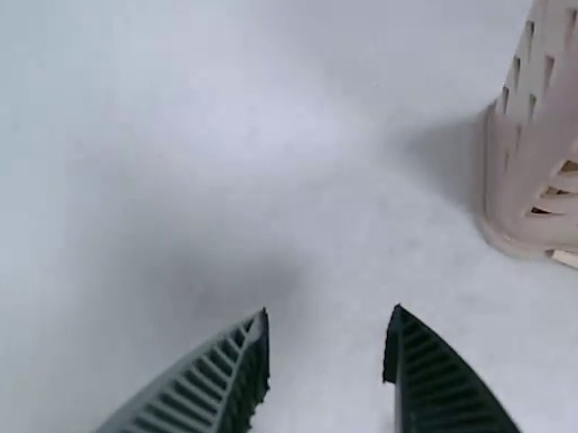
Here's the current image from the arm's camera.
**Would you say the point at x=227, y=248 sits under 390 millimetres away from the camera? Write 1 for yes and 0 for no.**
1

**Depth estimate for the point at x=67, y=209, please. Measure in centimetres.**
22.1 centimetres.

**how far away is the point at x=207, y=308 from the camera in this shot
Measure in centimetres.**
19.5 centimetres.

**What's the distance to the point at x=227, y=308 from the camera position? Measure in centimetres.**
19.4 centimetres.

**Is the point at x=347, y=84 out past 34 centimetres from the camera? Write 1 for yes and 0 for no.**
0

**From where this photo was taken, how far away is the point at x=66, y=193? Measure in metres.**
0.224 metres.

